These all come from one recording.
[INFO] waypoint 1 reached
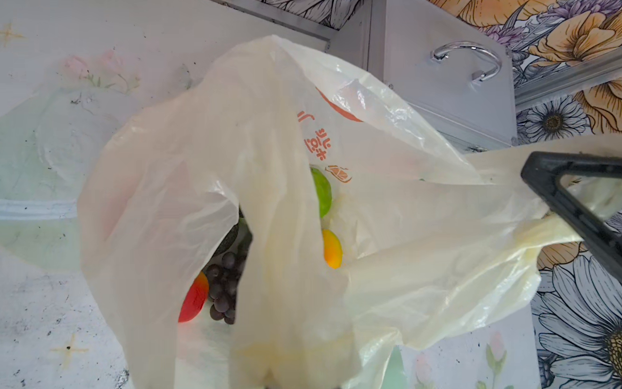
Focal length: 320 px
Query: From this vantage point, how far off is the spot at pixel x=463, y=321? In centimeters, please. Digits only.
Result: 20.7
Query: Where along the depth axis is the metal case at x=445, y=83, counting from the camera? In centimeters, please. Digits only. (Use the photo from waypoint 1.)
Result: 40.9
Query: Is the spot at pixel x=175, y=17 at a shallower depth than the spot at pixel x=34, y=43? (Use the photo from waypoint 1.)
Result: no
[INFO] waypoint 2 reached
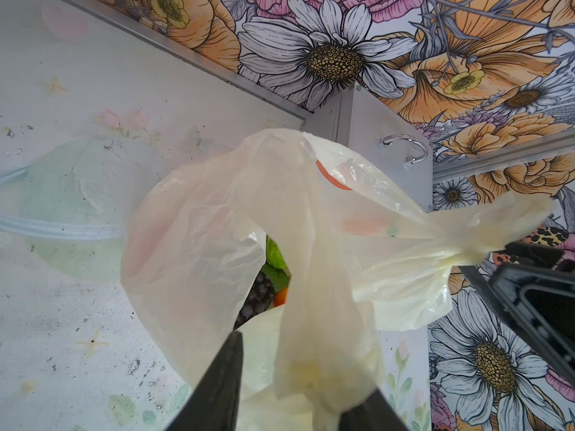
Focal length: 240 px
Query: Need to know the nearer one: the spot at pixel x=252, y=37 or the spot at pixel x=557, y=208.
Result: spot at pixel x=252, y=37
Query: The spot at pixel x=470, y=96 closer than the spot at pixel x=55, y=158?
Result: no
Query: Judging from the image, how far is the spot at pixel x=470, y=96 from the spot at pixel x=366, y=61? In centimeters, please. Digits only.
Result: 24.6
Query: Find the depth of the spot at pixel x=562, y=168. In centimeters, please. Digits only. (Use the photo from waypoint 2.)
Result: 59.0
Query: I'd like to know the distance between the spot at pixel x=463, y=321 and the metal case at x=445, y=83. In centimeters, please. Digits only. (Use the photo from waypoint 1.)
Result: 30.3
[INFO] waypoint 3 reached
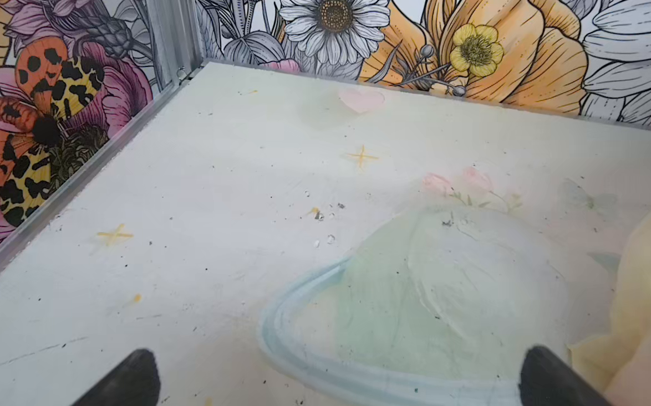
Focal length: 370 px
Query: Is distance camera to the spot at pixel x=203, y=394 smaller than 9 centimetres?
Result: no
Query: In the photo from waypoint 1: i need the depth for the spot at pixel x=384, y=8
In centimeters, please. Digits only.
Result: 38.0
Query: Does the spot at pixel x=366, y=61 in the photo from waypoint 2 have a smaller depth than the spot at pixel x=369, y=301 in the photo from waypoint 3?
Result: no
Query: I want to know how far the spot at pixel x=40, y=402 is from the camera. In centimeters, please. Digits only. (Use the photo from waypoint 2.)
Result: 28.8
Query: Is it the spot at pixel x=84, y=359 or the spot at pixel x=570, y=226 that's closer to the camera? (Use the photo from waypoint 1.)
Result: spot at pixel x=570, y=226
